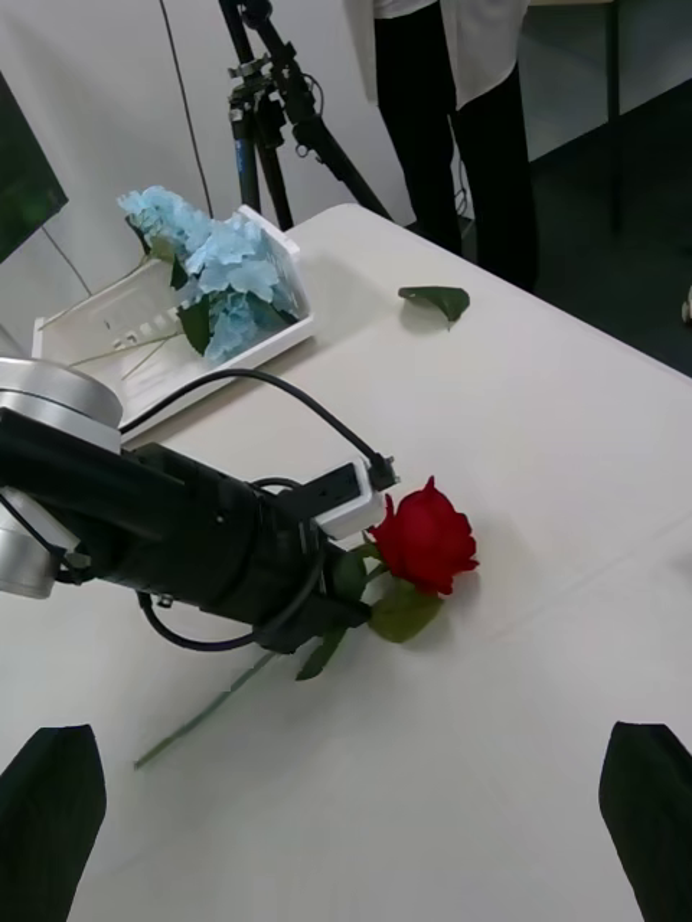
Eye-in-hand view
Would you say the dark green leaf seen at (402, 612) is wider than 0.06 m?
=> no
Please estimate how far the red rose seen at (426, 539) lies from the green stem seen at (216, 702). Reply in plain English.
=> Roughly 0.21 m.
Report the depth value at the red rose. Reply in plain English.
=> About 0.39 m from the camera.
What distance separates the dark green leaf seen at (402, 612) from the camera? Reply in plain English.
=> Close to 0.43 m.
